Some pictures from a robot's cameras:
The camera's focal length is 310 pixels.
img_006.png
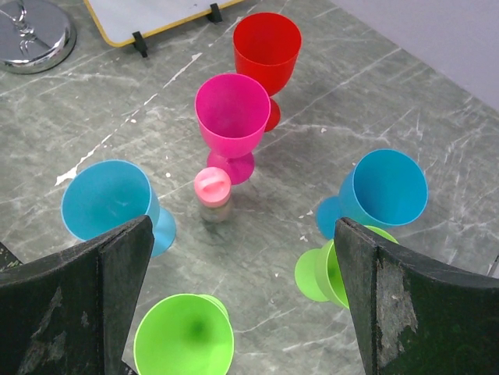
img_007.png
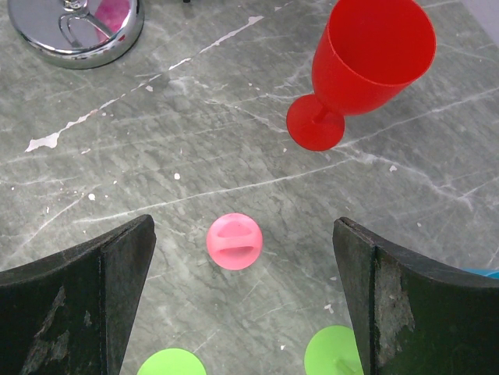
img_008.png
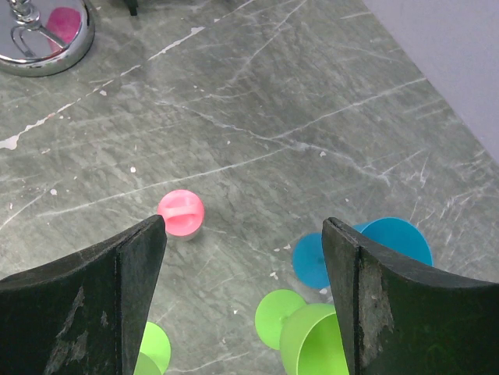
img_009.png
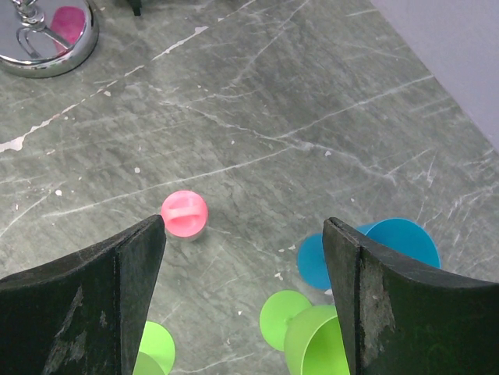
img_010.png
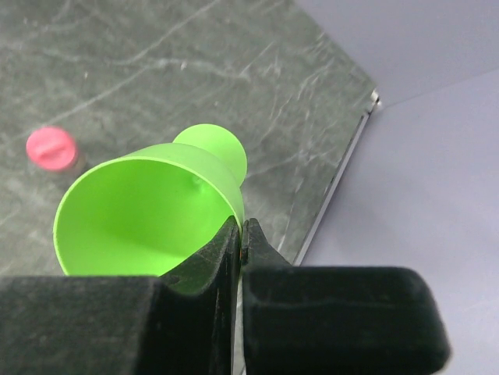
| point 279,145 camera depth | 55.3 cm |
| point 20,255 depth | 38.2 cm |
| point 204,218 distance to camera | 20.4 cm |
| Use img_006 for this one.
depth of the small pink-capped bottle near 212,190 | 34.2 cm |
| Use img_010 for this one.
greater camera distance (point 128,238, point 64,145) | point 64,145 |
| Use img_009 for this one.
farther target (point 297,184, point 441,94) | point 441,94 |
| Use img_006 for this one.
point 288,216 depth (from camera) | 47.0 cm |
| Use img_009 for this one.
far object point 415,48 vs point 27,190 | point 415,48 |
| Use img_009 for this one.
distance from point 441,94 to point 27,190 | 62.9 cm |
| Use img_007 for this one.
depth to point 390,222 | 37.3 cm |
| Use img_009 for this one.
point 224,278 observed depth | 38.8 cm |
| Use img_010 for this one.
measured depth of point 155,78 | 46.6 cm |
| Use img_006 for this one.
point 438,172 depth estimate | 51.5 cm |
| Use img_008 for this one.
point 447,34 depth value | 46.2 cm |
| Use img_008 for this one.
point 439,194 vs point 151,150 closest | point 151,150 |
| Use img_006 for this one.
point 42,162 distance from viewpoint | 46.5 cm |
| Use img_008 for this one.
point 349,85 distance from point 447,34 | 16.2 cm |
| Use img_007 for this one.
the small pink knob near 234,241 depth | 21.7 cm |
